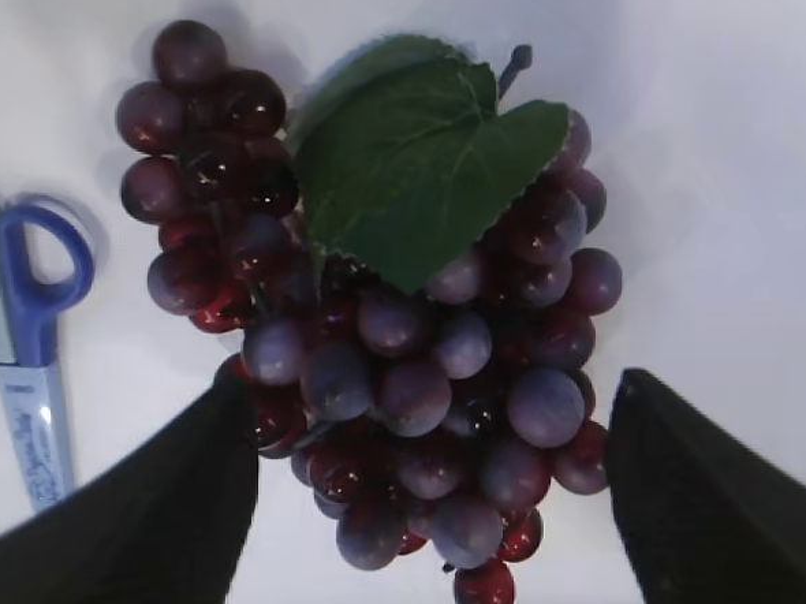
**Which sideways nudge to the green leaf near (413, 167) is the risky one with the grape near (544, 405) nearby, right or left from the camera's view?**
Right.

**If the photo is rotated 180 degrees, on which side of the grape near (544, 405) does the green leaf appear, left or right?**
Right.

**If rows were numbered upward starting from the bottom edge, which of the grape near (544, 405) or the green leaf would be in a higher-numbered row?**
The green leaf.

